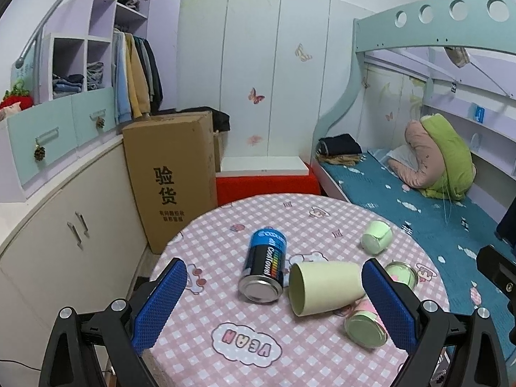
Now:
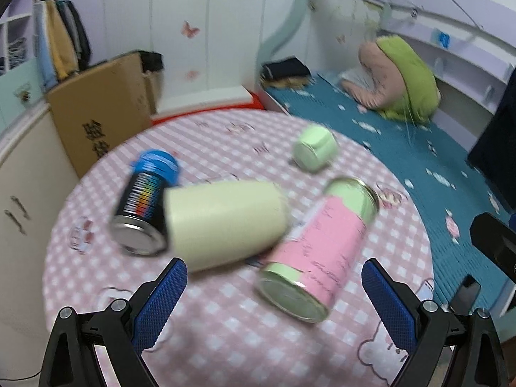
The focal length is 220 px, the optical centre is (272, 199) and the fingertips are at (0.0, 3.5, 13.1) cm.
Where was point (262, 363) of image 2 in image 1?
[341, 374]
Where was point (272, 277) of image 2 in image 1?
[360, 318]
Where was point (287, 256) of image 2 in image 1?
[369, 308]
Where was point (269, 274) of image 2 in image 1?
[359, 316]
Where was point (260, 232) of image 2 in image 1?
[349, 294]
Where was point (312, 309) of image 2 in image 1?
[376, 339]
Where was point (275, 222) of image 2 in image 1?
[356, 289]
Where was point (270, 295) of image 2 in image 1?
[349, 332]
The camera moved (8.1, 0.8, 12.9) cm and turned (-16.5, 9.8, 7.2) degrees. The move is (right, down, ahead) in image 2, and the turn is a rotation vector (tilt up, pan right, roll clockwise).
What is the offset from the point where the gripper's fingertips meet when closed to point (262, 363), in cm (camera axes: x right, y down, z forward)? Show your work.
In image 1: (341, 374)
Lens distortion: too large to triangulate
Depth by eye: about 14.8 cm
Right of the camera: about -0.8 cm
Down from the camera: about 13.9 cm
From the fingertips = (right, down, depth) - fingertips = (-0.8, 13.9, 14.8) - (0.0, 3.5, 13.1) = (-0.8, 10.4, 1.7) cm
Would the fingertips close on that exact spot? no
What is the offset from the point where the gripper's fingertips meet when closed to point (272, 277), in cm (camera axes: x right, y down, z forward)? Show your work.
In image 1: (360, 318)
Lens distortion: too large to triangulate
Depth by eye: about 15.0 cm
Right of the camera: about 0.0 cm
Down from the camera: about 5.5 cm
From the fingertips = (right, down, depth) - fingertips = (0.0, 5.5, 15.0) - (0.0, 3.5, 13.1) = (0.0, 2.0, 1.9) cm
Would the fingertips close on that exact spot? no
